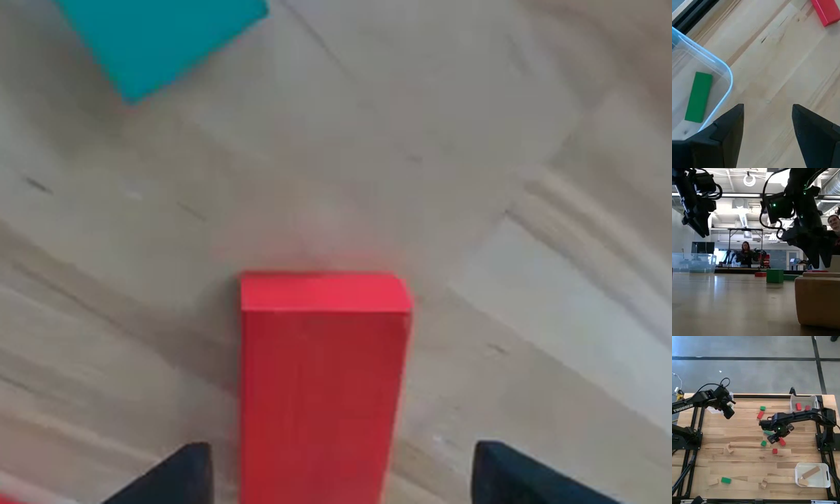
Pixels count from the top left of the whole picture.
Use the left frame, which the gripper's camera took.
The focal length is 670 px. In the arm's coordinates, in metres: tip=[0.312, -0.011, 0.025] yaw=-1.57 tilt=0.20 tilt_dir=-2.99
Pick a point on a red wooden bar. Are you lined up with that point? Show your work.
Red wooden bar: at (322, 404)
Going straight down, the gripper lands at: (339, 399)
Gap right in the image ~ -0.003 m
Gap up in the image ~ -0.001 m
Image right, in the arm's axes = (cos(yaw), sin(yaw)) = (cos(-1.57), sin(-1.57)) = (0.001, -1.000)
Image up, in the arm's axes = (-sin(yaw), cos(yaw)) = (1.000, 0.001)
Move = gap right * image right + gap up * image up = -0.003 * (0.001, -1.000) + (-0.001) * (1.000, 0.001) = (-0.001, 0.003) m
Target = tip + move = (0.312, -0.011) + (-0.001, 0.003) = (0.311, -0.008) m
Length of the move = sqrt((-0.001)**2 + 0.003**2) = 0.003 m
Lined up (within 0.02 m)? 0.003 < 0.02, so yes
